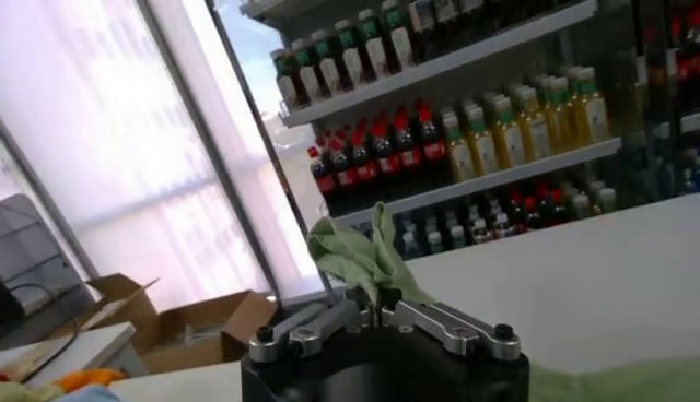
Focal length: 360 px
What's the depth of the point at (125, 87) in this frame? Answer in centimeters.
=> approximately 186.9 cm
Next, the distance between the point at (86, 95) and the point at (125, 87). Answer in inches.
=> approximately 9.9 in
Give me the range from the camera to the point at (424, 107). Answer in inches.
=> approximately 45.8 in
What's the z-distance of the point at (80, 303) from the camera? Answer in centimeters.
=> approximately 222.4 cm
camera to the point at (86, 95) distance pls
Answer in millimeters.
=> approximately 1926 mm
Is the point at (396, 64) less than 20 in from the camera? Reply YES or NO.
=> NO
